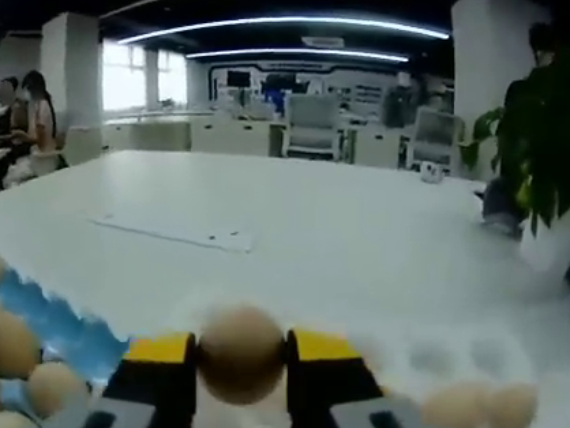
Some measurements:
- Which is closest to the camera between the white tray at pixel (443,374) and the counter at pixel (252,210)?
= white tray
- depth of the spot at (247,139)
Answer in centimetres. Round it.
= 247
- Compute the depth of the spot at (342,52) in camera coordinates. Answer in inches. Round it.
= 212
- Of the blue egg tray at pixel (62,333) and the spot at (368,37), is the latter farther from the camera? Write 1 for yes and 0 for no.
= 1
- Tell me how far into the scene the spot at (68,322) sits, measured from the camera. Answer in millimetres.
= 168
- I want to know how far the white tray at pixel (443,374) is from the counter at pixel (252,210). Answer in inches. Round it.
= 15
